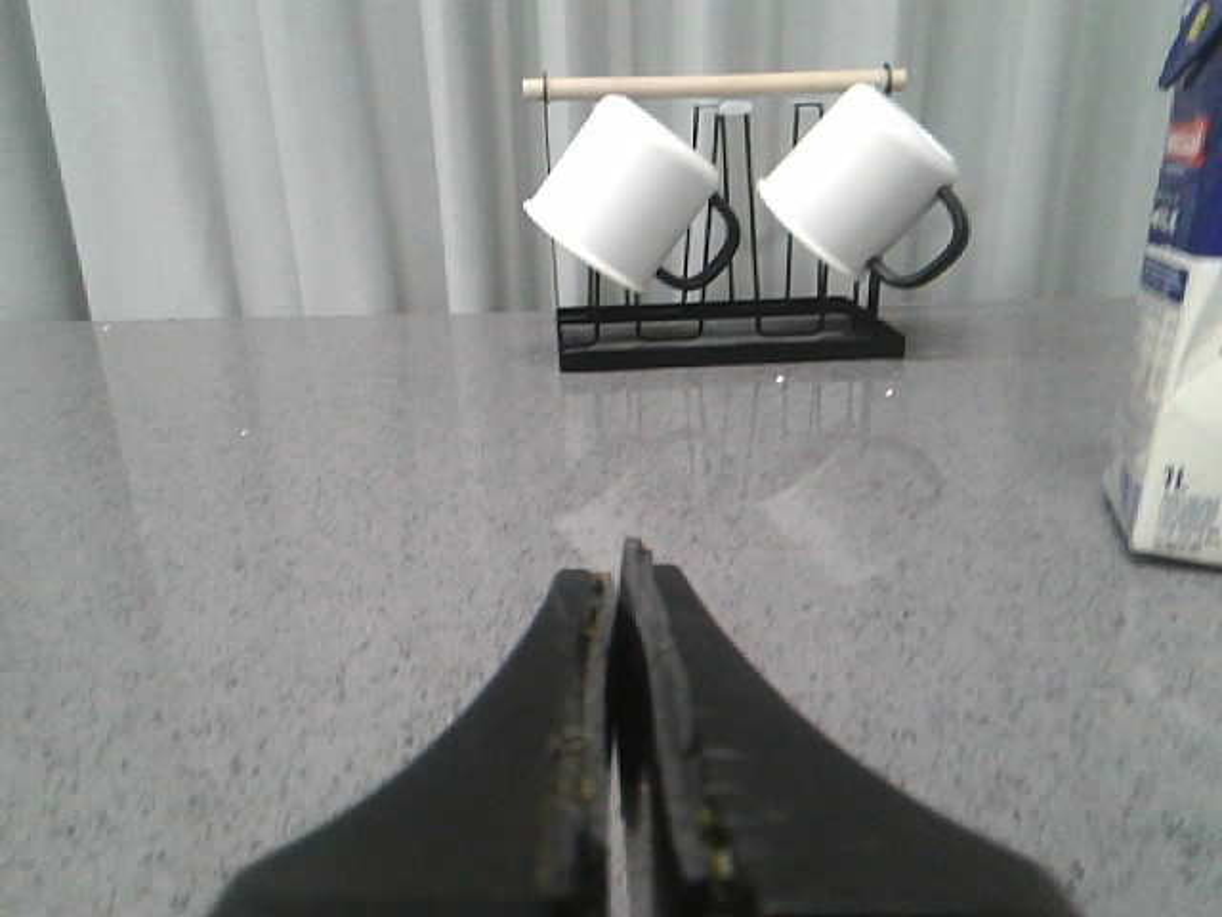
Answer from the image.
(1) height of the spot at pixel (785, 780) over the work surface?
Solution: ~12.5 centimetres
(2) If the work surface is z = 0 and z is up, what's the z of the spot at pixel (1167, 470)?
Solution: ~4.0 centimetres
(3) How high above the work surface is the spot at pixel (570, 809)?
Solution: ~12.7 centimetres
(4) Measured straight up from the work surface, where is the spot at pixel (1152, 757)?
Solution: ~0.0 centimetres
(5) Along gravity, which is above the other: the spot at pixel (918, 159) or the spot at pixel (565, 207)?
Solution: the spot at pixel (918, 159)
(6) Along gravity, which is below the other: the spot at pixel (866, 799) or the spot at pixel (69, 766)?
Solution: the spot at pixel (69, 766)
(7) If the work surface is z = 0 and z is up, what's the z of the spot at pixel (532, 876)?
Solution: ~12.9 centimetres
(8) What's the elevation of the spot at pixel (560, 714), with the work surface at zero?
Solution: ~12.4 centimetres
